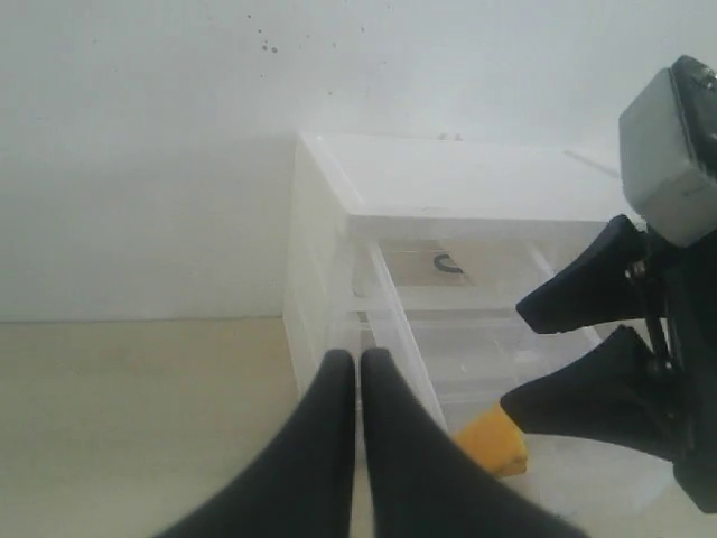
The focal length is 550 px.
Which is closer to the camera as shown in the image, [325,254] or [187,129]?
[325,254]

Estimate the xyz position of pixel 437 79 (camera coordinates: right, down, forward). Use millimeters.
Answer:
(88, -178, 598)

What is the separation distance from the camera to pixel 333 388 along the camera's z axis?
3.78 inches

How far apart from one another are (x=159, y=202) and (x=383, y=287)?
297 mm

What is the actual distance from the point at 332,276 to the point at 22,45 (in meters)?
0.358

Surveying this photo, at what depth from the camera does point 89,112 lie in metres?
0.538

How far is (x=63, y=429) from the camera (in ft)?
1.568

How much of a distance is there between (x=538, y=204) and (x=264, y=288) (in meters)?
0.342

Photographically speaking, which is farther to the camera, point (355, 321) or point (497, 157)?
point (497, 157)

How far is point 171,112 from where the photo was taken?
1.820ft

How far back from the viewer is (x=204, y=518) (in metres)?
0.061

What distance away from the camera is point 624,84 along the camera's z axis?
0.648 meters

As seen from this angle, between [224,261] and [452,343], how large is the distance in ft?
0.963

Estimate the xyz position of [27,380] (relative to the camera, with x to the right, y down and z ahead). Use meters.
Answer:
(-0.311, 0.129, 0.528)

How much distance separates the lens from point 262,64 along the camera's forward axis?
0.555 m

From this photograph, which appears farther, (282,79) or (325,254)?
(282,79)

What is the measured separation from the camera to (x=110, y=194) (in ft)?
1.884
